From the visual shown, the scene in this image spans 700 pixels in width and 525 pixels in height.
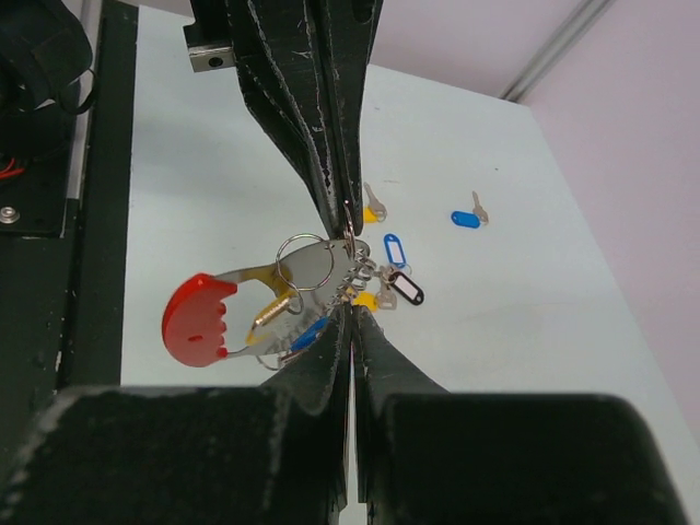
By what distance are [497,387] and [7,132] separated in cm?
52.8

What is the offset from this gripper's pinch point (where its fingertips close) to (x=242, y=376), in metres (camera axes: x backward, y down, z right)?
(-0.226, 0.081, -0.098)

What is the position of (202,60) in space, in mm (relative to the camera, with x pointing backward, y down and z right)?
(-177, -85, -63)

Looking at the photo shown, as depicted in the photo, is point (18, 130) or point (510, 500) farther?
point (18, 130)

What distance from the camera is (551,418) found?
33 mm

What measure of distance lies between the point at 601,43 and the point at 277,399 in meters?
0.869

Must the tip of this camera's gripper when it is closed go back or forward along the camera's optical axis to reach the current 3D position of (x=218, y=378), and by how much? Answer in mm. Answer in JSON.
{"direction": "forward", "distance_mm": 217}

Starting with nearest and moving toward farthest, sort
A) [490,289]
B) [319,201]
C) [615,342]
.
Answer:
[319,201]
[490,289]
[615,342]

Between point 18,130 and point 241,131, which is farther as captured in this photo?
point 241,131

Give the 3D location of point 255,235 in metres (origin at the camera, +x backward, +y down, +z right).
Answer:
(-0.448, -0.031, -0.104)

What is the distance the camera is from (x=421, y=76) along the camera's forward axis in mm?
778

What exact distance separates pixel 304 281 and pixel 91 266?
284mm

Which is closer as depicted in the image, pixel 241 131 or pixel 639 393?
pixel 241 131

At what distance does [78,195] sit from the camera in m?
0.390

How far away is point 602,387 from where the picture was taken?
54.7cm

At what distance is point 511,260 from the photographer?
1.955ft

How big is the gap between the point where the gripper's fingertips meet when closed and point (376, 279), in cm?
33.5

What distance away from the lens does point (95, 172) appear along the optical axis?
0.416 metres

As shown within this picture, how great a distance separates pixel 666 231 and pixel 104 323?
2.339 feet

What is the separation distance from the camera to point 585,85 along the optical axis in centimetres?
72.3

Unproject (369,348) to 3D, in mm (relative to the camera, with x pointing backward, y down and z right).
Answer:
(-102, 20, 3)

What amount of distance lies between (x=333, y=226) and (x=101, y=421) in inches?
5.38

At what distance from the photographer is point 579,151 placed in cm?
73.5

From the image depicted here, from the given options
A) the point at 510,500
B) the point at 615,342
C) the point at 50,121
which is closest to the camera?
the point at 510,500

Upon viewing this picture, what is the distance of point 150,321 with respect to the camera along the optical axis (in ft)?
1.202

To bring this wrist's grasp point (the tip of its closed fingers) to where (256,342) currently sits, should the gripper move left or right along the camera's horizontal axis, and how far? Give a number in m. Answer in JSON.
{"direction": "left", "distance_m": 0.046}

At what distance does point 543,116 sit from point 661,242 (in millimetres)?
323
